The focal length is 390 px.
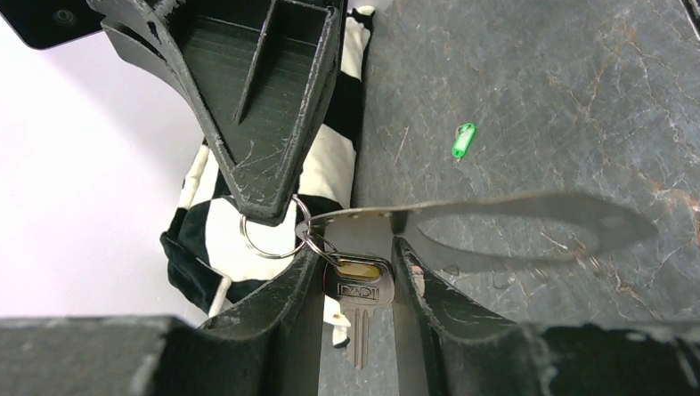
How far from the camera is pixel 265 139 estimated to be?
0.13 m

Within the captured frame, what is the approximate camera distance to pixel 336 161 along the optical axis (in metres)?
0.69

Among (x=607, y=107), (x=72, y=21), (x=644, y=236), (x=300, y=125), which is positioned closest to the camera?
(x=300, y=125)

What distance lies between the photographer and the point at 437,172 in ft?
1.79

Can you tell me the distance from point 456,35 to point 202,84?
54.1 centimetres

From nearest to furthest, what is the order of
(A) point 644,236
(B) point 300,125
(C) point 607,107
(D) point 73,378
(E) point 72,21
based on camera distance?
(D) point 73,378
(B) point 300,125
(E) point 72,21
(A) point 644,236
(C) point 607,107

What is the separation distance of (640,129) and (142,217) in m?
0.76

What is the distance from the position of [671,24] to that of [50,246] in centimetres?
86.9

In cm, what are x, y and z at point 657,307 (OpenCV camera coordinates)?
(23.4, 8.3, 28.2)

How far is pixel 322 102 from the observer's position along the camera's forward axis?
15.1cm

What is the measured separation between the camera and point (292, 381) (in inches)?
2.59

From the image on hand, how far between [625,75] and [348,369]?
0.55m

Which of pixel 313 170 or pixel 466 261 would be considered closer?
pixel 466 261

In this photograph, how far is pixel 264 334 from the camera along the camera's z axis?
0.06 meters

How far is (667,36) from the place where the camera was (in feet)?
1.05

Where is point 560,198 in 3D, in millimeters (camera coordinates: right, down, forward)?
(208, 0, 372)

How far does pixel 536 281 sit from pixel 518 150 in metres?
0.15

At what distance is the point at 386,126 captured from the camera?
2.314ft

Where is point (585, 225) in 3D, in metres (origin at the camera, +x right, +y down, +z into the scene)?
(0.217, 0.025, 0.344)

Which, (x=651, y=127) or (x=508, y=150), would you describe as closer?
(x=651, y=127)

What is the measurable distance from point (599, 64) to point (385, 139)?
378mm

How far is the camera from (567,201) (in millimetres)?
364

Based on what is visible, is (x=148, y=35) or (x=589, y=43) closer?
(x=148, y=35)
